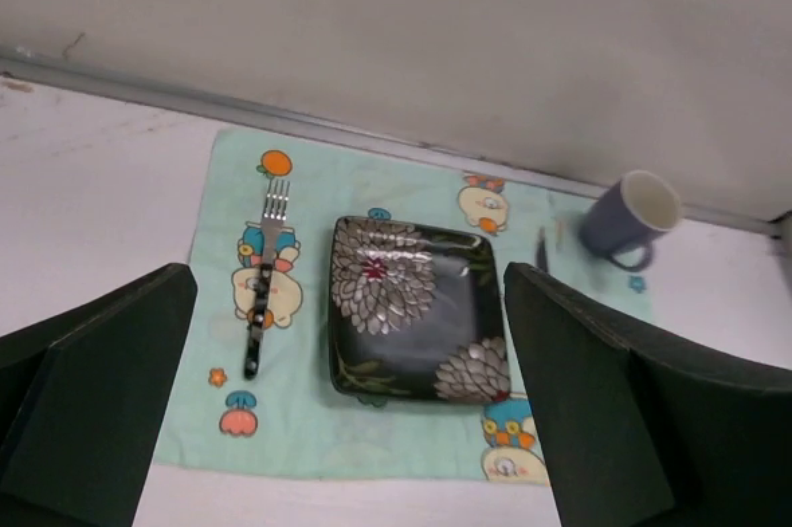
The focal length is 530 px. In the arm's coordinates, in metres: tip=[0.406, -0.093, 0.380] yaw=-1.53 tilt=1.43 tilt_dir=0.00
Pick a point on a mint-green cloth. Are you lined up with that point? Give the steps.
Mint-green cloth: pixel (334, 431)
Spot straight below the gripper: (244, 441)
Offset right in the picture ≈ 0.082 m
Offset up in the picture ≈ 0.011 m
Picture right, in the arm's axes = (cos(yaw), sin(yaw)) = (cos(-1.53), sin(-1.53)) = (0.041, -0.999)
Picture up, in the arm's axes = (-sin(yaw), cos(yaw)) = (0.999, 0.041)
Move = offset right × picture right + offset up × picture up = 0.082 × (0.041, -0.999) + 0.011 × (0.999, 0.041) = (0.014, -0.081) m
New position = tip + move = (0.406, -0.093) + (0.014, -0.081) = (0.420, -0.174) m
Length of the move = √(0.014² + (-0.081)²) = 0.082 m
Lined up (within 0.02 m)? 0.082 ≥ 0.02, so no
